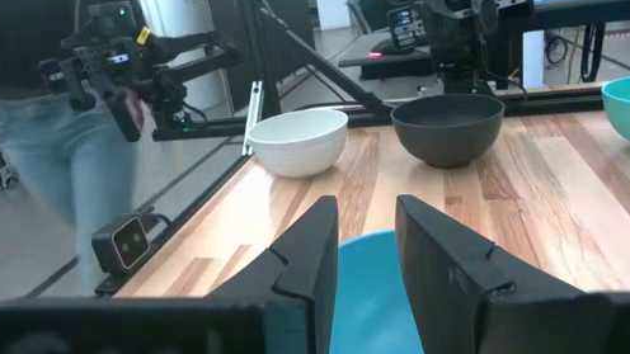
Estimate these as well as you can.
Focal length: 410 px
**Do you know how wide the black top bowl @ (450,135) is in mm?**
126

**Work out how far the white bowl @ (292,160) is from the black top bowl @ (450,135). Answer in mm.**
207

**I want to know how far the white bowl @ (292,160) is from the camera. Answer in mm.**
559

